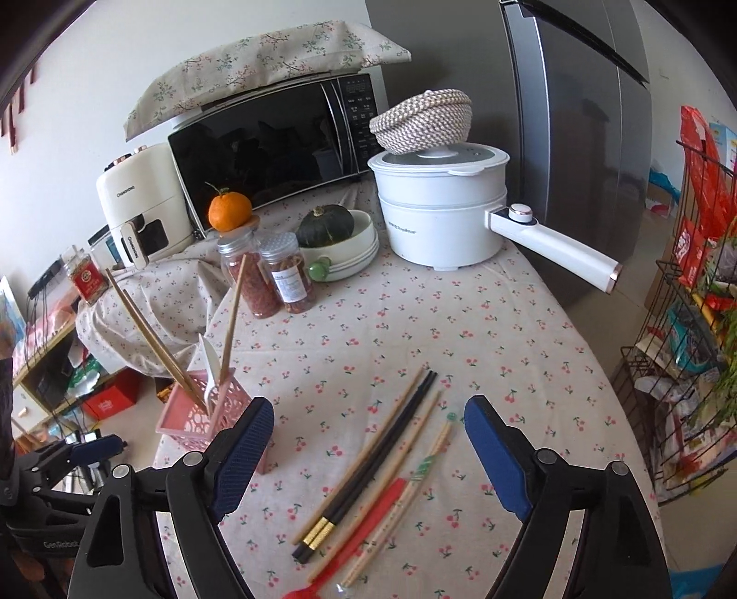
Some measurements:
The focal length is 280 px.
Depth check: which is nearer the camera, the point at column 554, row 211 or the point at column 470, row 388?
The point at column 470, row 388.

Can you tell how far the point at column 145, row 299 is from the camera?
Its depth is about 52.7 centimeters.

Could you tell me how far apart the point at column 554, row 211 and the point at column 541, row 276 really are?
I get 16.9 centimeters.

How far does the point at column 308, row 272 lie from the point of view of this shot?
I'd estimate 41.2 centimeters.

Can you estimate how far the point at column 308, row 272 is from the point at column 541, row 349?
approx 34.2 centimeters

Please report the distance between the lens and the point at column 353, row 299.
Looks like 44.7 centimeters.

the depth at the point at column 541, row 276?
It's 56.8 centimeters away.

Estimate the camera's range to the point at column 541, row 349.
I'd estimate 31.0 centimeters.

